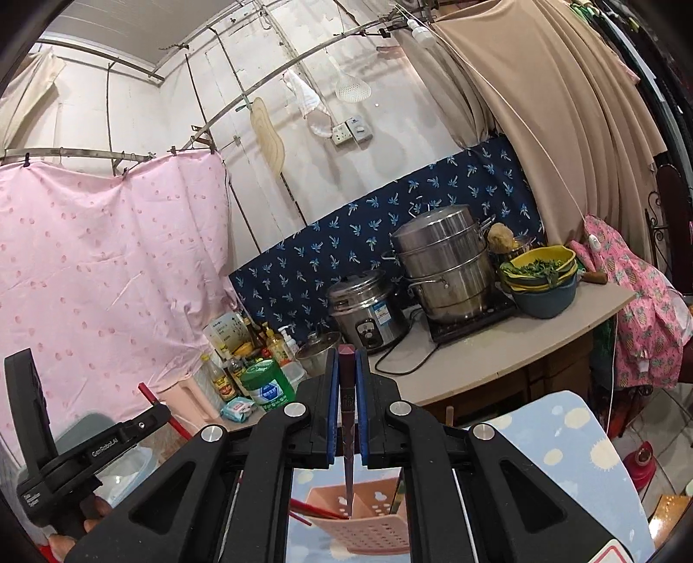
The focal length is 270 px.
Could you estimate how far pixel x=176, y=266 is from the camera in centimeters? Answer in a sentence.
The distance between the camera and pixel x=176, y=266 comes out to 95.8 centimeters.
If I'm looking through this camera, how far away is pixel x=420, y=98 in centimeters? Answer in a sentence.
Relative to the camera, pixel x=420, y=98 sits at a depth of 99.1 centimeters.
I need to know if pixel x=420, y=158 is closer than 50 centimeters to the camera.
nope
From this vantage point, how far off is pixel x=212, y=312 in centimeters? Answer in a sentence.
From where the picture was taken, pixel x=212, y=312 is about 112.8 centimeters away.
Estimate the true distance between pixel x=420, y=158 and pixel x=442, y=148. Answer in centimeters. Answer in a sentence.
distance from pixel x=420, y=158 to pixel x=442, y=148 is roughly 12.1 centimeters
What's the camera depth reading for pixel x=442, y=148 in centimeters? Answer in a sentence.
As far as I can tell, pixel x=442, y=148 is 104.1 centimeters from the camera.
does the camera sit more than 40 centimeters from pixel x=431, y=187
yep
